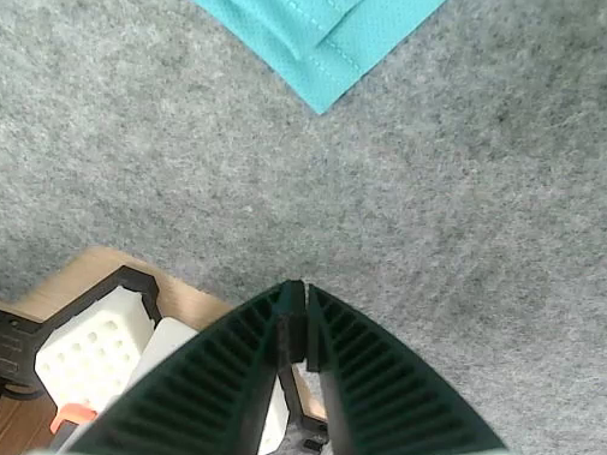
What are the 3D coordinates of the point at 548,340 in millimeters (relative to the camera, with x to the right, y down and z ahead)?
(96, 44, 208)

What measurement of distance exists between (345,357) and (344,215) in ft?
0.29

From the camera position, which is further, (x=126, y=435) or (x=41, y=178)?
(x=41, y=178)

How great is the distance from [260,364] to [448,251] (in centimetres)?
10.7

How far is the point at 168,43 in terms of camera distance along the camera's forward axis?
16.7cm

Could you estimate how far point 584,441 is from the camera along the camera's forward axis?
23.8 cm

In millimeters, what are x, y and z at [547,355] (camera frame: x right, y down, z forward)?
(97, 51, 212)

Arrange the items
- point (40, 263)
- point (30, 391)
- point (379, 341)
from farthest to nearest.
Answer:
point (30, 391) > point (40, 263) > point (379, 341)

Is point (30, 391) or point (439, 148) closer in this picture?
point (439, 148)

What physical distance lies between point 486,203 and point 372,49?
65 millimetres

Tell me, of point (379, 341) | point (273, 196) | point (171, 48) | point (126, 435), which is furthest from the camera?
point (273, 196)

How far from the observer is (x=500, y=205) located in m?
0.18

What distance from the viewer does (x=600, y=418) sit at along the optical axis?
0.23 metres

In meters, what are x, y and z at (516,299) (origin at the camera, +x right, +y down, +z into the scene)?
(0.080, 0.027, 0.199)

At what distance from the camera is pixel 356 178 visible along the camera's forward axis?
7.15 inches

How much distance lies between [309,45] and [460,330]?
12.4 centimetres

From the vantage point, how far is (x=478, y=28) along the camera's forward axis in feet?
0.49

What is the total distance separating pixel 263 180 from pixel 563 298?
11.8 cm

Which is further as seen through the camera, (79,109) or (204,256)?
(204,256)

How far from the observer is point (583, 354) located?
8.26 inches

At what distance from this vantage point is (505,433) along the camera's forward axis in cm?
24.1

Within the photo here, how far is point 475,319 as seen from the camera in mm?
208

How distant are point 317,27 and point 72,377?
0.580 ft
